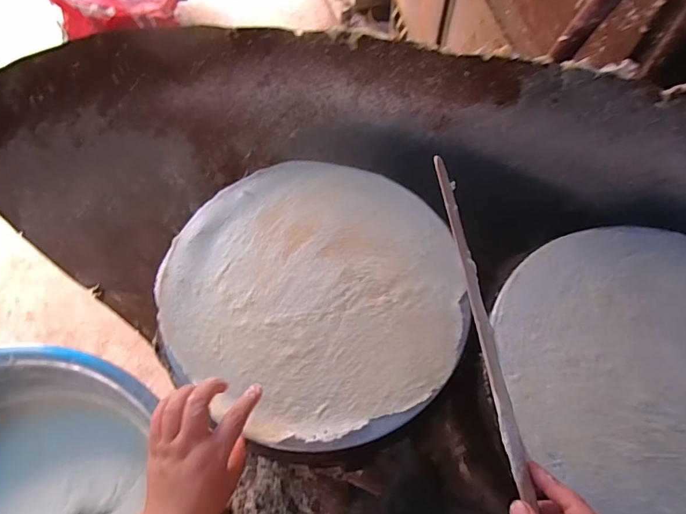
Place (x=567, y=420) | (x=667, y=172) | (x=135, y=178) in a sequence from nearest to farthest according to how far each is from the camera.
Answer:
(x=567, y=420) → (x=667, y=172) → (x=135, y=178)

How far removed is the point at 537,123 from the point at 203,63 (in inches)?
19.78

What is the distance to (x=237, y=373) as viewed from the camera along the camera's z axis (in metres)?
0.49

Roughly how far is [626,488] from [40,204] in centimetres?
92.6

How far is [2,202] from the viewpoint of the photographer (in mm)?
691

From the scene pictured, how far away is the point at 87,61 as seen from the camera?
0.63m

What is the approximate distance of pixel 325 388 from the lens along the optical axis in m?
0.49

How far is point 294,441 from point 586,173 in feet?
1.90

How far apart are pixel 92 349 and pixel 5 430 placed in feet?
2.87

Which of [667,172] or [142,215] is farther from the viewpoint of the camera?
[142,215]

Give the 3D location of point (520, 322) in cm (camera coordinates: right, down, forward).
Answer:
(20.5, 7.6, 52.6)

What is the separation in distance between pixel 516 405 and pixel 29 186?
0.80m

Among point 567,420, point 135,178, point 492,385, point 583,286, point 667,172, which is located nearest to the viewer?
point 492,385

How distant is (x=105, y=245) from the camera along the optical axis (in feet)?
3.05

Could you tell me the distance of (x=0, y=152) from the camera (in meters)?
0.64

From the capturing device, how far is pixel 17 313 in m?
1.50

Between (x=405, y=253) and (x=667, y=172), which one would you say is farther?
(x=667, y=172)

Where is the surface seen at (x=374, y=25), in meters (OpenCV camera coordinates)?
(0.151, -1.128, 2.173)

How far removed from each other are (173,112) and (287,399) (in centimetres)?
53.2

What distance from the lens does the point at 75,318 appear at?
4.937 ft

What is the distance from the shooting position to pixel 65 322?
4.921 ft

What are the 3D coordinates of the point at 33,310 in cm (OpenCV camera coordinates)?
(-108.1, 18.7, 150.7)

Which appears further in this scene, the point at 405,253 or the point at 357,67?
the point at 357,67
